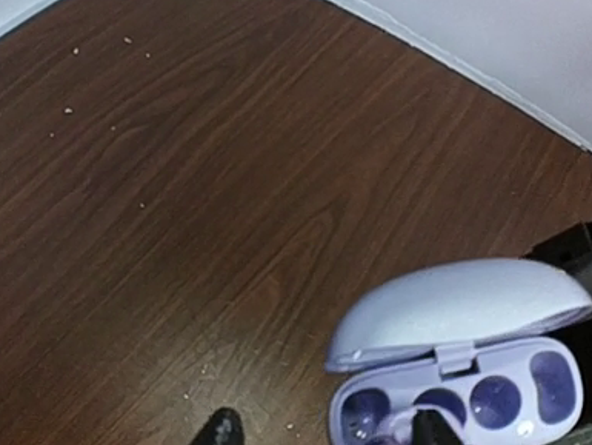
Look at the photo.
[request] Say whether the purple case near 448,341 is within 0.04 m of the line the gripper points along. Answer in JSON.
[reply] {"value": true}
[request] gripper left of the lid near 474,302? Answer in JSON.
[reply] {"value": true}
[request] So if the arm pushes the gripper 0.022 m forward, do the fingertips end up past the purple case near 448,341 or not? Answer in JSON.
[reply] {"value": true}
